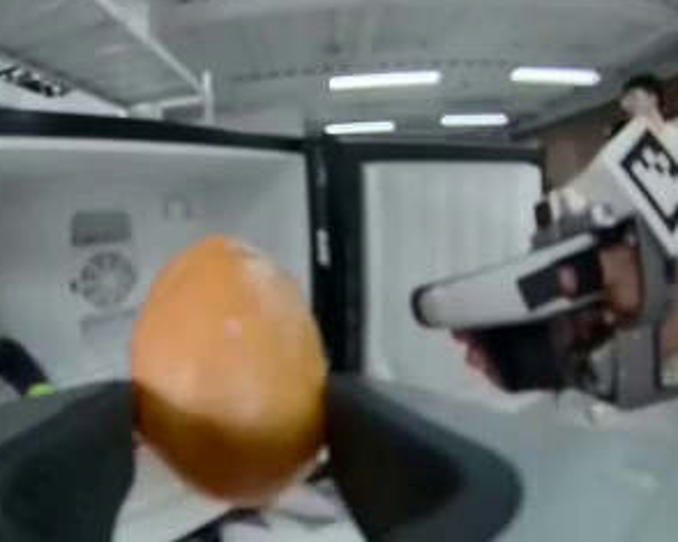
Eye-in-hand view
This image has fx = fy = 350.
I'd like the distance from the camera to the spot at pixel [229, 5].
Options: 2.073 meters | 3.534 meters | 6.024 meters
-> 2.073 meters
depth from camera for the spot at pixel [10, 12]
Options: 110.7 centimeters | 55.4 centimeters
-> 55.4 centimeters
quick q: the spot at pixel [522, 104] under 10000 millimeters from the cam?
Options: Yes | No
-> Yes
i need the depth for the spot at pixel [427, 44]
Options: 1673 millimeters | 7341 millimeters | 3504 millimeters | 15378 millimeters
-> 3504 millimeters
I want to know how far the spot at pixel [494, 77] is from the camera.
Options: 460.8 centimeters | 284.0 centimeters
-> 460.8 centimeters
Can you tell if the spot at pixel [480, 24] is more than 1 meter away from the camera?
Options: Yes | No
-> Yes
